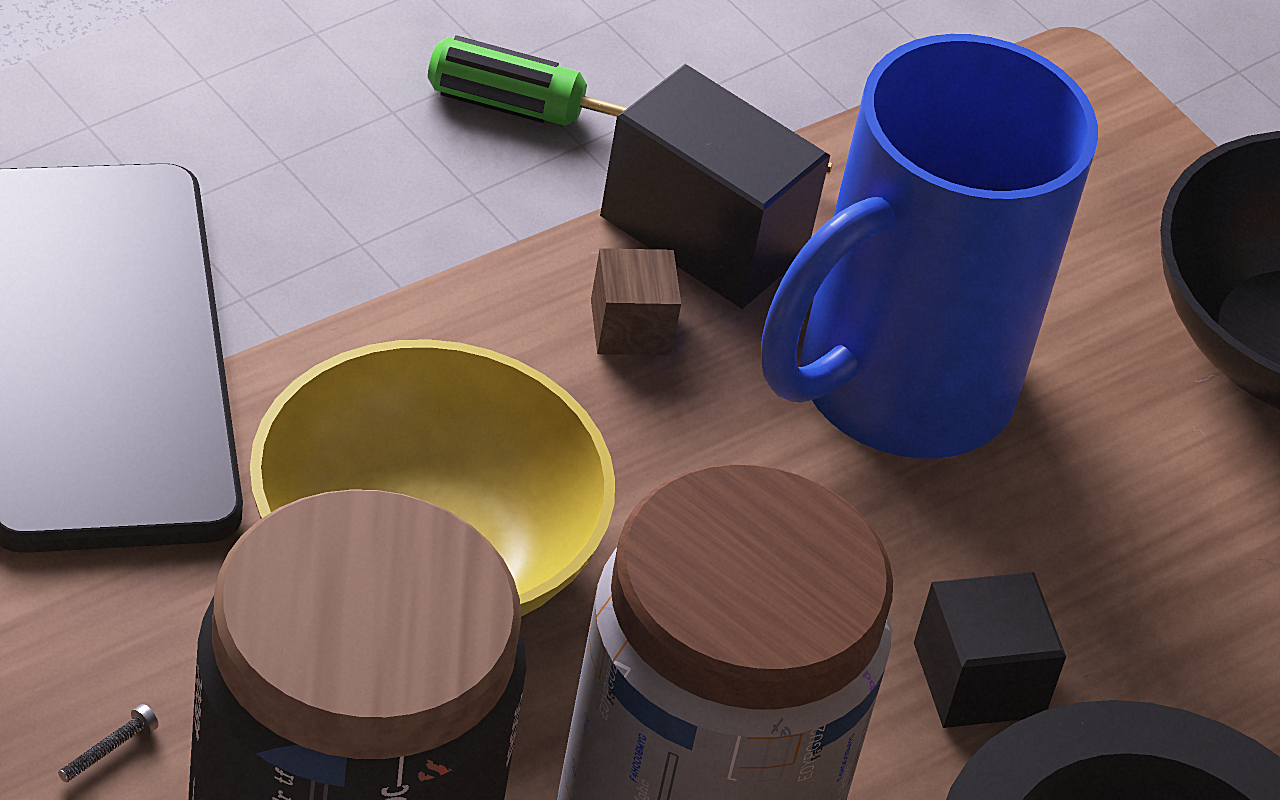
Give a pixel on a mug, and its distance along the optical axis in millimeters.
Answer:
[936, 248], 966 millimeters

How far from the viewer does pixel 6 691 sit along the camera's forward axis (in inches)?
36.61

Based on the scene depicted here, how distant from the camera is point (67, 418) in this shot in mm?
985

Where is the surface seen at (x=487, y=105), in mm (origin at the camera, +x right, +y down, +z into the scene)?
(-47, -91, 1099)

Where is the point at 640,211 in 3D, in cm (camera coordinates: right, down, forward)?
(0.0, -5.7, 106.3)

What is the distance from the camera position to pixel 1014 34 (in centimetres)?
116.0

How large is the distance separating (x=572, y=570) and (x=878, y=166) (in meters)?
0.14

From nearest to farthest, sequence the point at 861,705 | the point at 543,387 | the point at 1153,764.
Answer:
the point at 861,705 → the point at 1153,764 → the point at 543,387

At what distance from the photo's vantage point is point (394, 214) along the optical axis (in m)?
1.07

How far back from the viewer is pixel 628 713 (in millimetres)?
849

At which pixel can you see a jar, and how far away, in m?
(358, 657), 0.801 m

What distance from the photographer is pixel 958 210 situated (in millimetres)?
954

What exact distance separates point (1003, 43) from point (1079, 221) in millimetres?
124

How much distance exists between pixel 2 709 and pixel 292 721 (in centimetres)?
16.0

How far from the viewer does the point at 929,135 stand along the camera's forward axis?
40.07 inches

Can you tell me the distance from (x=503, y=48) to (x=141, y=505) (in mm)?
211

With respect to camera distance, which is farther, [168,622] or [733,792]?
[168,622]

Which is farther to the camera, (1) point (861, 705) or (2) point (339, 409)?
(2) point (339, 409)

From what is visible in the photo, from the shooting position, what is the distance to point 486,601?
2.680 feet
